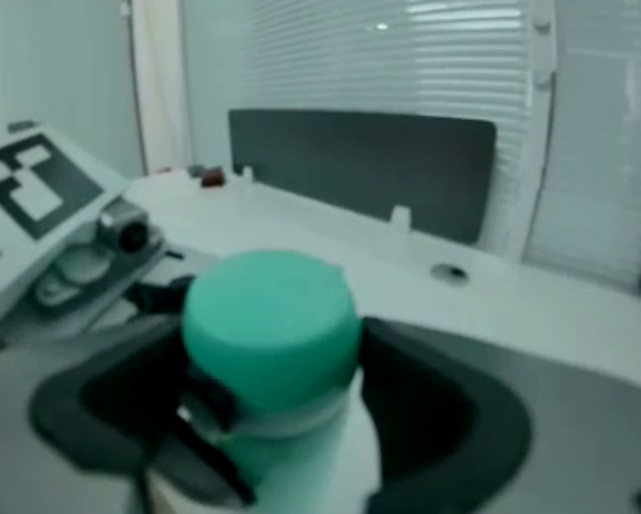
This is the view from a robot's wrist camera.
Give me the direct distance from point (122, 338) to point (14, 262). Answer in meters. Leave out the unit.
=> 0.058
which is deeper point (461, 283) or point (141, 50)
=> point (141, 50)
So how far away from us is point (122, 338) in this picture in meters? Leave out the unit.
=> 0.066
Point (141, 50) from point (511, 196), distance in meters? Leave out the unit.
=> 2.397
